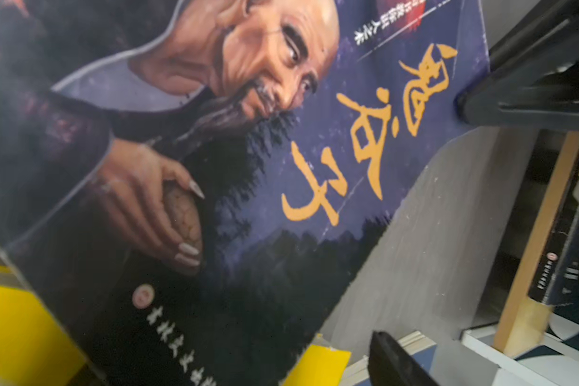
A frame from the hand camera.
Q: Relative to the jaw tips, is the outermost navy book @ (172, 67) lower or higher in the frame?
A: Higher.
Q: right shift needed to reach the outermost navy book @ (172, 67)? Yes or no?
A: No
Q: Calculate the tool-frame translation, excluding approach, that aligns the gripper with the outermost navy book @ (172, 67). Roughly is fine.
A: Left 0.02m and up 0.07m.
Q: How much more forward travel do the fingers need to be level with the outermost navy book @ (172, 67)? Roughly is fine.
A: About 0.02m.
